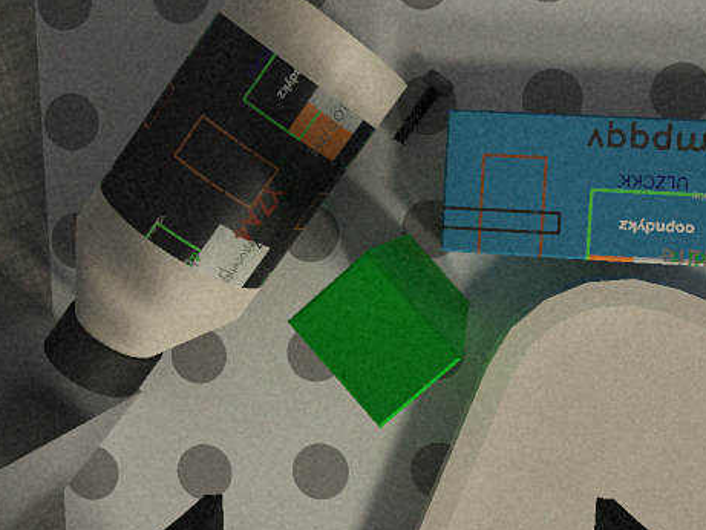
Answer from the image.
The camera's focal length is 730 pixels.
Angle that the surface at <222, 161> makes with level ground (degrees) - 12 degrees
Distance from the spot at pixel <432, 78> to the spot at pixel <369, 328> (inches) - 4.0 inches
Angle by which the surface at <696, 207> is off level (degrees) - 0 degrees
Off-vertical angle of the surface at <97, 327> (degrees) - 61 degrees
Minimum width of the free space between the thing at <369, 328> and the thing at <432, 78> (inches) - 1.1 inches
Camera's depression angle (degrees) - 79 degrees
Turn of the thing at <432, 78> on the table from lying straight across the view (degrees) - 55 degrees
